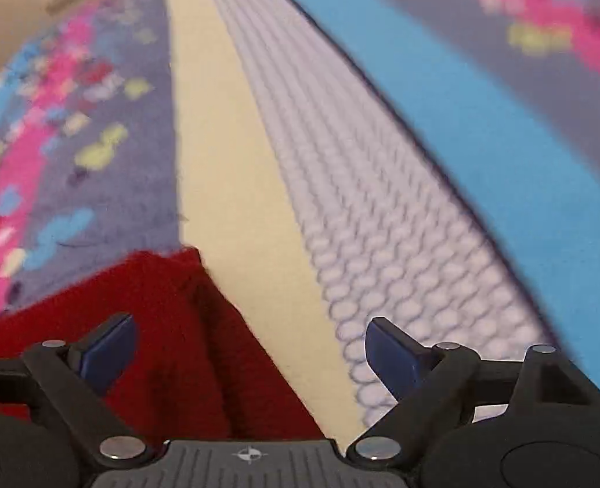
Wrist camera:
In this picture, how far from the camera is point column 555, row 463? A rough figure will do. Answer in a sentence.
Point column 555, row 463 appears at a camera distance of 52 millimeters.

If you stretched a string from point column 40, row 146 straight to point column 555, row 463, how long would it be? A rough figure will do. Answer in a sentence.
The direct distance between point column 40, row 146 and point column 555, row 463 works out to 667 millimeters.

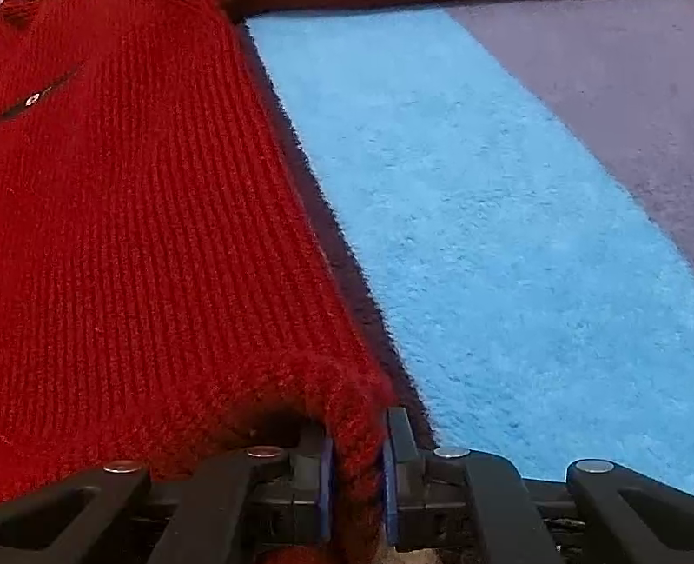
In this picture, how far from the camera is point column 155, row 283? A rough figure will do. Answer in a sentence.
Point column 155, row 283 appears at a camera distance of 214 millimeters.

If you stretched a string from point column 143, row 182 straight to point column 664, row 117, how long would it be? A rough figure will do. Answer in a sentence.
The direct distance between point column 143, row 182 and point column 664, row 117 works out to 208 millimeters.

